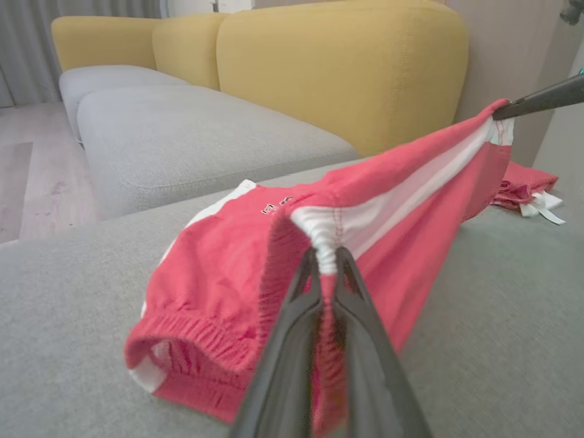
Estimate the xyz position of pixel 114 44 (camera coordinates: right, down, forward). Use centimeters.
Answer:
(-124.3, -122.8, 222.9)

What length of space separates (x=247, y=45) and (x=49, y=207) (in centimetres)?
96.4

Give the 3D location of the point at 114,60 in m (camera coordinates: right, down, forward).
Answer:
(-1.264, -1.132, 2.270)

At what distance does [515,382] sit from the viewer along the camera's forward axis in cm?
17.4

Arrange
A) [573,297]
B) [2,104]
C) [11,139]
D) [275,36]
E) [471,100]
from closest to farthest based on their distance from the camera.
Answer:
[573,297]
[471,100]
[275,36]
[11,139]
[2,104]

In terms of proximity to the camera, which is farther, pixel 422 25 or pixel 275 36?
pixel 275 36

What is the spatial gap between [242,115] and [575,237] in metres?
0.789

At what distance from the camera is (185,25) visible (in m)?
1.715

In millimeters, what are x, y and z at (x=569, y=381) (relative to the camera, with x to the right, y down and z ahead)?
(192, 114, 176)

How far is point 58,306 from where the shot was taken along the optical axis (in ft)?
0.757

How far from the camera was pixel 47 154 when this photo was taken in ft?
5.408

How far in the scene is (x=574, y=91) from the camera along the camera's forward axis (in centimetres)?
22.6

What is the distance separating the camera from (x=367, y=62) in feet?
2.433

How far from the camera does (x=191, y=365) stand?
6.66 inches

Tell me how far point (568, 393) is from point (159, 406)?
0.259m

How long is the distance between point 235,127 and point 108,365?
2.107ft

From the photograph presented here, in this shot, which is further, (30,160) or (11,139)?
(11,139)

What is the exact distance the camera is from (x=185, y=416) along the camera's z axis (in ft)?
0.526

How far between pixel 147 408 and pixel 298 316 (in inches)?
5.80

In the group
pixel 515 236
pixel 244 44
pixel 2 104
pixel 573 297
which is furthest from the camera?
pixel 2 104

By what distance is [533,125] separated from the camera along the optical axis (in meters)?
0.800

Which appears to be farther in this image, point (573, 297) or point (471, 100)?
point (471, 100)

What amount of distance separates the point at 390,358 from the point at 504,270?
0.912 ft
